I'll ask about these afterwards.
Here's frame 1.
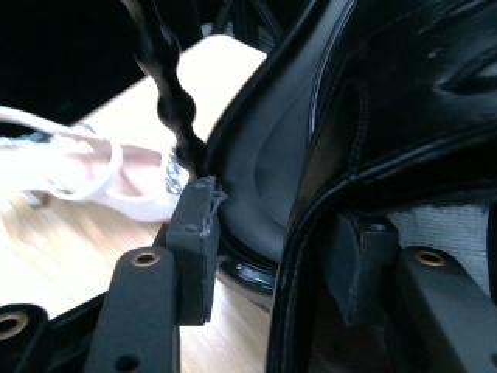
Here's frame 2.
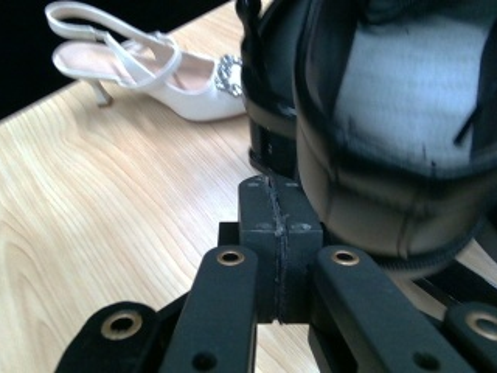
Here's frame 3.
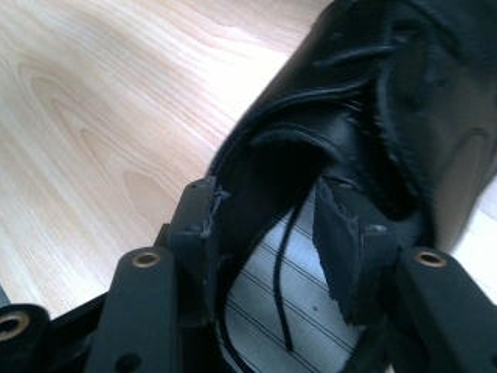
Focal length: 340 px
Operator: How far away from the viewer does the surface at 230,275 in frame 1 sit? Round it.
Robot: 17 centimeters
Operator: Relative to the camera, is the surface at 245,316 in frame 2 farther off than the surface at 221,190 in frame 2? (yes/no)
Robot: No
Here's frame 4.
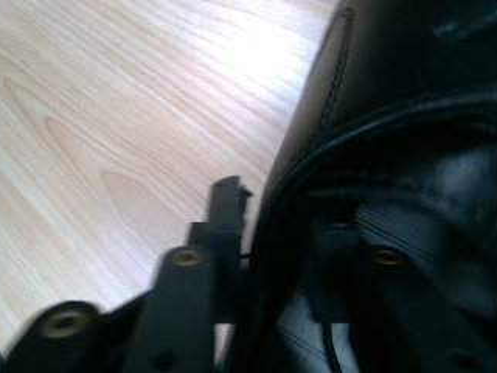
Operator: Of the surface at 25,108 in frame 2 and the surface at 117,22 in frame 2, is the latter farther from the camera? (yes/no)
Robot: No
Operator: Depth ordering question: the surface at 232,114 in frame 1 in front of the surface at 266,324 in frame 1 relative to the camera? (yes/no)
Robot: Yes
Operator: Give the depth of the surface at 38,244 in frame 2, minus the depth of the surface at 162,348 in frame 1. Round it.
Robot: 24 centimeters
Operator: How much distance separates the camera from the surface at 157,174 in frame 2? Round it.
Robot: 32 centimeters
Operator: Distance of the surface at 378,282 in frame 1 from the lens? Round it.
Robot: 8 centimeters
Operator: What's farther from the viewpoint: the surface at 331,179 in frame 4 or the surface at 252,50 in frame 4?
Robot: The surface at 252,50 in frame 4
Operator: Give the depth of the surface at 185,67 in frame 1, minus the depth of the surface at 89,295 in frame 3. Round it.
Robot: 22 centimeters
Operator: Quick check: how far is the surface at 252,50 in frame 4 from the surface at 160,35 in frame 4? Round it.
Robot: 6 centimeters
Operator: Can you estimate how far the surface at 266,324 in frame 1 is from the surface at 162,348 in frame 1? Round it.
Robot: 22 centimeters
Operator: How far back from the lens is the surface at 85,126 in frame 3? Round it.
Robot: 26 centimeters
